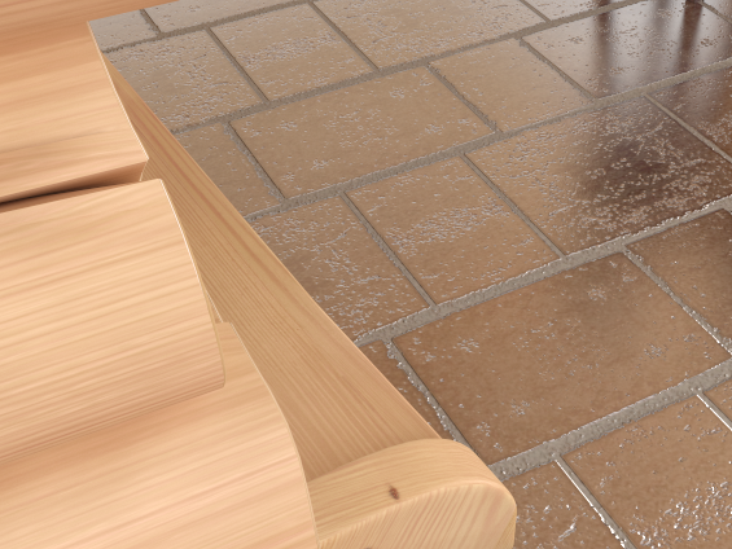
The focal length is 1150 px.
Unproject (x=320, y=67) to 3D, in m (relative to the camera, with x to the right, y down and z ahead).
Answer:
(-0.11, -0.52, 2.87)

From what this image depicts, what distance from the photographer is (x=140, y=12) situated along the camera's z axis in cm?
311

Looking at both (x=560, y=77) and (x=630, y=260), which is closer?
(x=630, y=260)

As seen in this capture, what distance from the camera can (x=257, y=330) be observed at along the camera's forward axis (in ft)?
6.21

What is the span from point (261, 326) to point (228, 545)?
1043 mm

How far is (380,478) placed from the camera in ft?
5.19

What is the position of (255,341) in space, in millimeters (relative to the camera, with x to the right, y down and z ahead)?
(-178, 107, 1875)

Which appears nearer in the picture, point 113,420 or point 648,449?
point 113,420

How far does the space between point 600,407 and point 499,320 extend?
0.88 ft

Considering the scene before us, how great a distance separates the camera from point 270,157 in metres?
2.59

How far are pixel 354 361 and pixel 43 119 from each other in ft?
3.87

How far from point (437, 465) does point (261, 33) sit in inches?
67.0

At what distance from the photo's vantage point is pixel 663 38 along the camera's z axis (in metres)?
2.95

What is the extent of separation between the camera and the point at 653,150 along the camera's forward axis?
2576mm

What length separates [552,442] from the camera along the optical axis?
6.42 ft

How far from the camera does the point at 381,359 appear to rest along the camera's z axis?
2.11 metres

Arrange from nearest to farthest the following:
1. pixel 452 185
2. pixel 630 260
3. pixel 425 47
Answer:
pixel 630 260 → pixel 452 185 → pixel 425 47

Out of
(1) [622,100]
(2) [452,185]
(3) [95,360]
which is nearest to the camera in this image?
(3) [95,360]

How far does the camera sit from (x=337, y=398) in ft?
5.84

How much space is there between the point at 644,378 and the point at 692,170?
2.16 feet

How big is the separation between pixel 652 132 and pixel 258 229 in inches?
37.2

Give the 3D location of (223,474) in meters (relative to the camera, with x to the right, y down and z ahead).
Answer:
(-0.10, 0.15, 0.86)

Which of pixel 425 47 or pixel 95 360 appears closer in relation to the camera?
pixel 95 360
